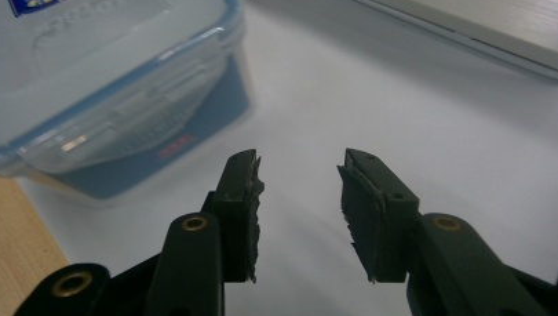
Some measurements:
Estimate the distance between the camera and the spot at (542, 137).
15.3 cm.
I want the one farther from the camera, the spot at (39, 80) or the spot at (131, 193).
The spot at (39, 80).
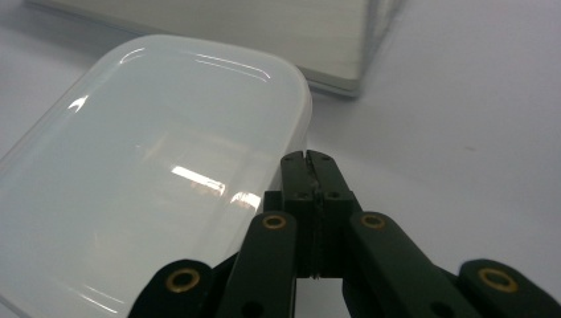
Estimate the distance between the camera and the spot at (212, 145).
18.8 cm.
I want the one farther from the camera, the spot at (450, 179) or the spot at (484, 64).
The spot at (484, 64).
